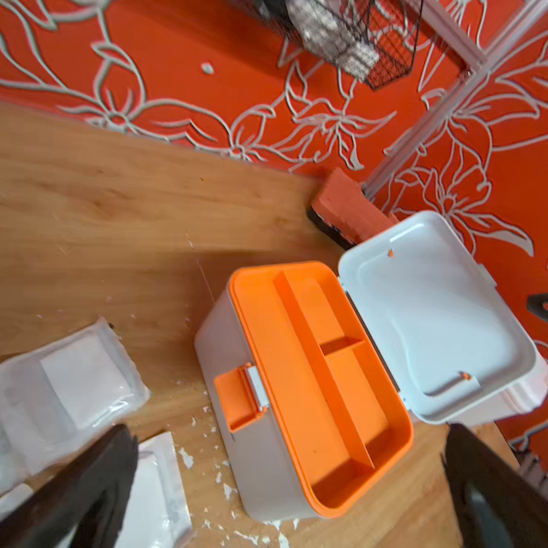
- From the fingertips, how far forward (along the gripper axis) is the lid located at 452,341 (millimetres)? Just the number.
= 239
- Give me the side offset to the lid located at 452,341, measured from the fingertips. Measure in millimetres. Just the number. Use signs: + is right.
= 201
